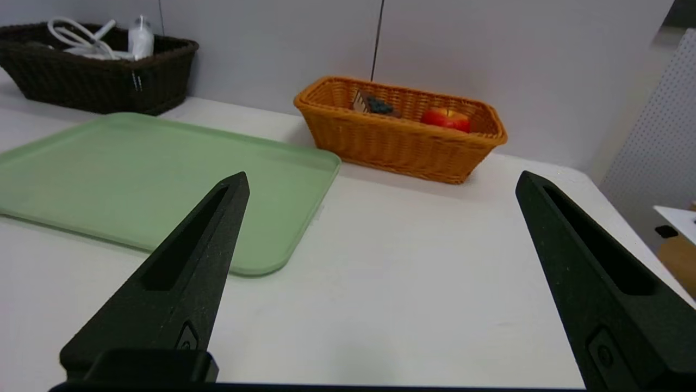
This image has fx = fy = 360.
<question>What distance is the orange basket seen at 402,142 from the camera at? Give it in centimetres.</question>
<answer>47.6 cm</answer>
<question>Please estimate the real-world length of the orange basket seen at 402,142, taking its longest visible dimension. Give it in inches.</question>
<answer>10.2 in</answer>
